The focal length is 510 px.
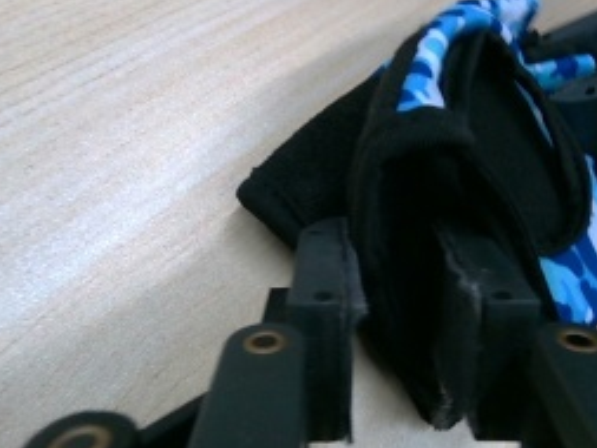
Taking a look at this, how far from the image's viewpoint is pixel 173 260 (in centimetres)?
10.4

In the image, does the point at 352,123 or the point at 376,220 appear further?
the point at 352,123

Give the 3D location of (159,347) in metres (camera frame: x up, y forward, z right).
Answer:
(-0.023, 0.097, -0.025)

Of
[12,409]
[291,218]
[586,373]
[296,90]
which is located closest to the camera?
[586,373]

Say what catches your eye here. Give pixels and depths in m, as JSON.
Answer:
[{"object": "glove", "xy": [463, 142], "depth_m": 0.080}]

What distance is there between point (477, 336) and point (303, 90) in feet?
0.287

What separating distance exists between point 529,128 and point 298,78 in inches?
2.37

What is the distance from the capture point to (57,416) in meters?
0.087

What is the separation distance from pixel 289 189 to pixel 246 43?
0.051 meters

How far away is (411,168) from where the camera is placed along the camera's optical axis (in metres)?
0.087

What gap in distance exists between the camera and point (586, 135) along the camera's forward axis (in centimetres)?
13.0

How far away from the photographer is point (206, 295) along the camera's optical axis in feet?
0.340

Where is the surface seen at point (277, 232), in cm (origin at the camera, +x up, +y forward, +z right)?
(-0.2, 10.9, -0.4)

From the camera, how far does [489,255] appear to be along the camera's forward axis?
3.10 inches

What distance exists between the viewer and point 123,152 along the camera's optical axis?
4.32 inches

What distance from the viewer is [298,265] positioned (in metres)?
0.081

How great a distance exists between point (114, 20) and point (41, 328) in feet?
0.237
